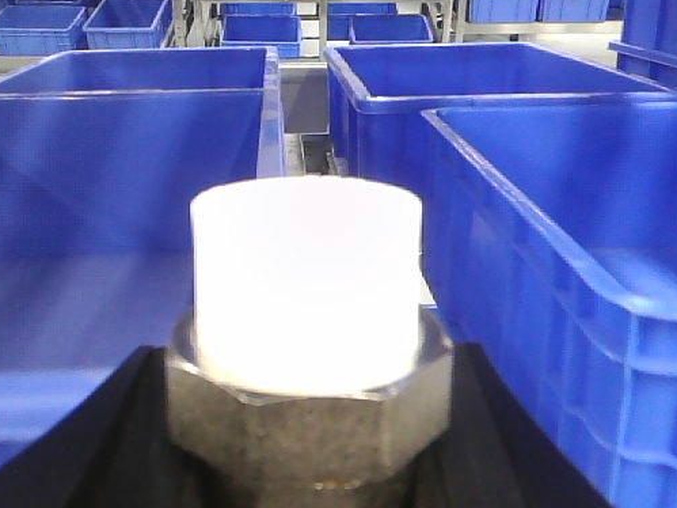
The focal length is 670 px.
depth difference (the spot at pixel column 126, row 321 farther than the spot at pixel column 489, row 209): 10.6 cm
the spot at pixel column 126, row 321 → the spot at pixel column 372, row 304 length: 50.9 cm
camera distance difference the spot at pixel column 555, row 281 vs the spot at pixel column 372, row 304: 25.9 cm
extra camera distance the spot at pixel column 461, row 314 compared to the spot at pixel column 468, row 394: 45.6 cm
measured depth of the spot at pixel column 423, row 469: 9.5 cm
